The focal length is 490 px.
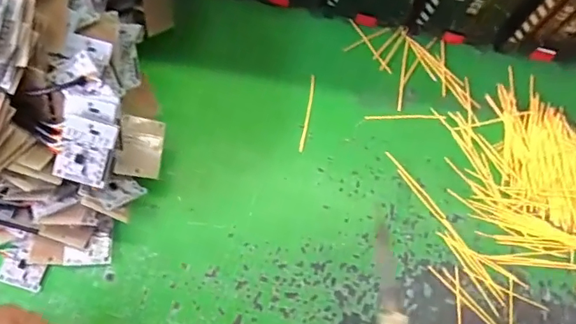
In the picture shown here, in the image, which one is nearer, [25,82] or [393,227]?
[25,82]

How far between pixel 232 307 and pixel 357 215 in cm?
9.0

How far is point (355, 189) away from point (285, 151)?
4.9 centimetres

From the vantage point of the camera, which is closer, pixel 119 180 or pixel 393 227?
pixel 119 180

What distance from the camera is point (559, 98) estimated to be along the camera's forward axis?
32.6cm

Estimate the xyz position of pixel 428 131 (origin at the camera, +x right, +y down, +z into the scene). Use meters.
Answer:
(0.090, -0.019, 0.314)

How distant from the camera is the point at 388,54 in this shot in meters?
0.327

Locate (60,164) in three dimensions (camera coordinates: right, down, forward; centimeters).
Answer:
(-11.3, 0.1, 24.5)

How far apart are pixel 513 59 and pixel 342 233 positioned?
0.170 metres

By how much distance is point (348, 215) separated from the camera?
0.295 metres

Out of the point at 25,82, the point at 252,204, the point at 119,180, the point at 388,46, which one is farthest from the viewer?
the point at 388,46

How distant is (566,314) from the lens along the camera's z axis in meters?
0.286

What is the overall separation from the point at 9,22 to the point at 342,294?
22.0 centimetres

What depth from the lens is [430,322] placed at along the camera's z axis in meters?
0.280

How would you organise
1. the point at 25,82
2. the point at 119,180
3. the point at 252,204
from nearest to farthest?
the point at 25,82, the point at 119,180, the point at 252,204

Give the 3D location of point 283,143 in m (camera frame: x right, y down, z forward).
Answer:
(-0.003, -0.011, 0.307)

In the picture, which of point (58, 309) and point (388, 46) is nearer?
point (58, 309)

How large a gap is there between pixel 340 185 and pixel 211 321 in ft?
0.355

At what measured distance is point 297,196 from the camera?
29.7 cm

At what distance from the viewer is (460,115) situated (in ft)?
1.040

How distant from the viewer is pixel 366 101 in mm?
316

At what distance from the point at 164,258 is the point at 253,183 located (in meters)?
0.068

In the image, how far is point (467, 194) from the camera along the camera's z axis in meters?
0.302
